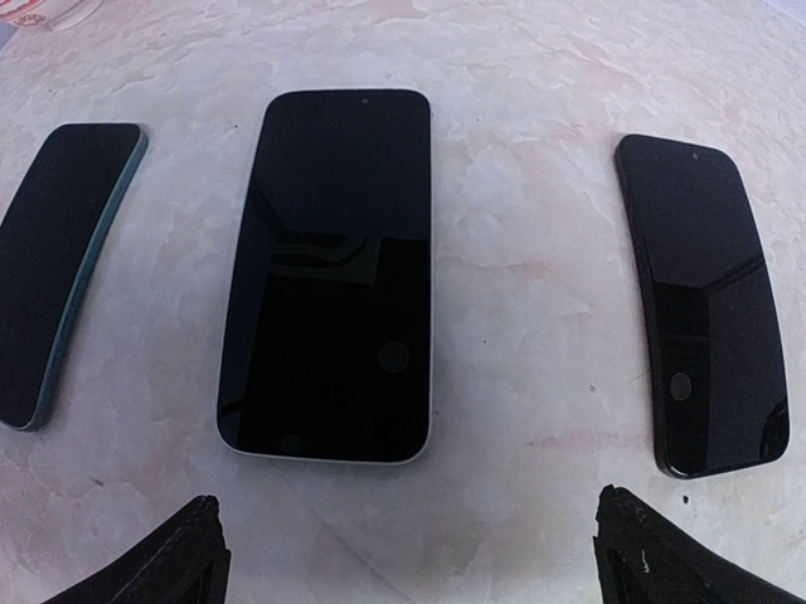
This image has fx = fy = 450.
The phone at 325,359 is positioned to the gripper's left.
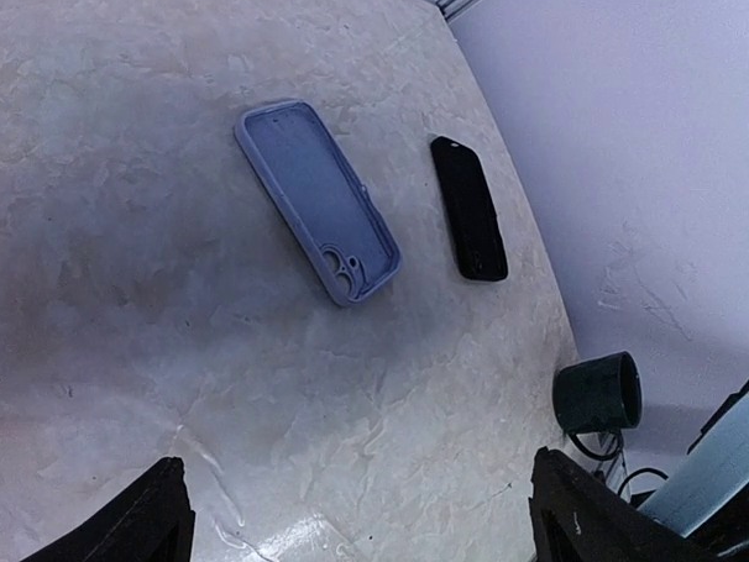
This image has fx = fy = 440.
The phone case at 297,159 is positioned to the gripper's left.
